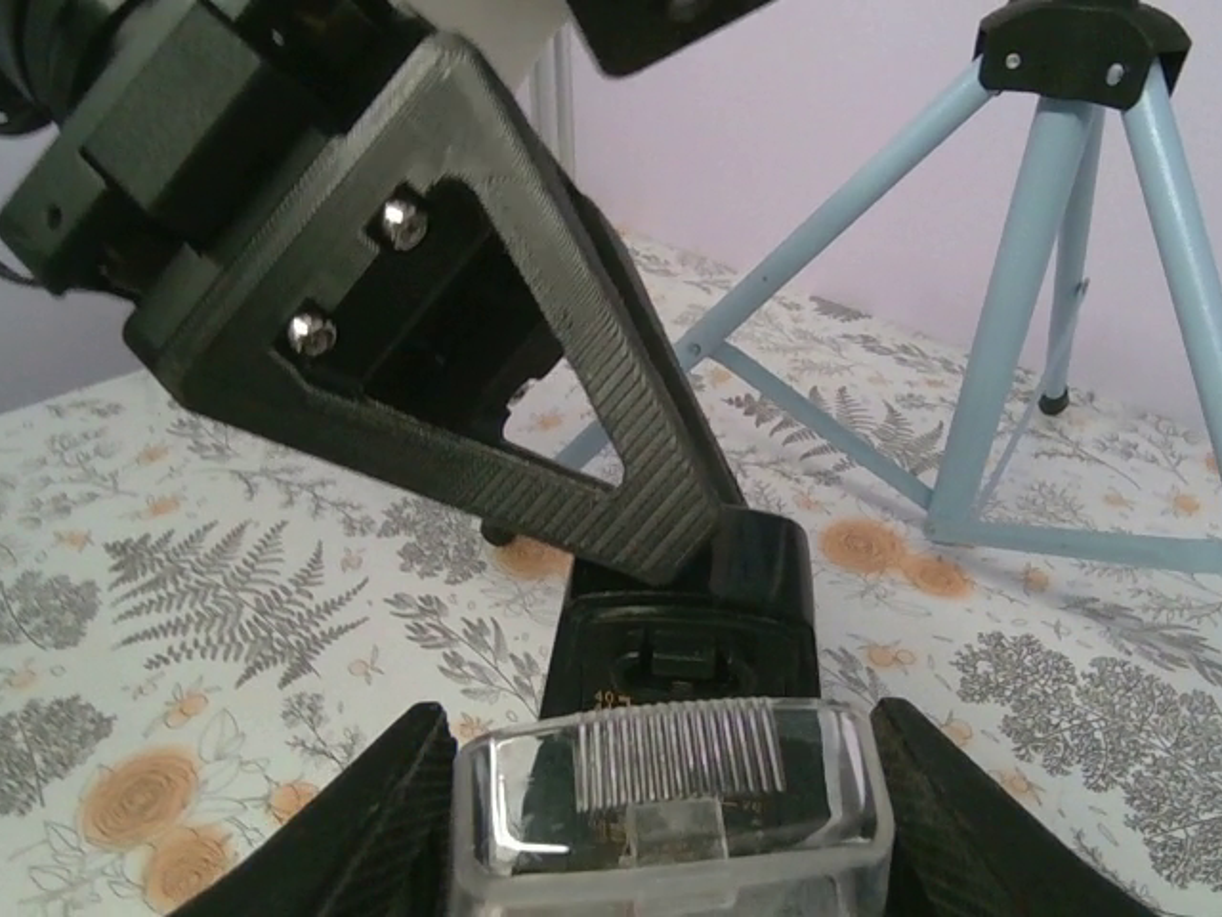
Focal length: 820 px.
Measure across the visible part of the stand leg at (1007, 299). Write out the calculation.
Actual size: about 18.0 cm
Edges: (936, 522), (1071, 102)
Size in pixels = sqrt((1071 - 936)^2 + (522 - 102)^2) = 441 px
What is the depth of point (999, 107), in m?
0.54
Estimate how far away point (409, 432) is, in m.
0.12
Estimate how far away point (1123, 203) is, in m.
0.52
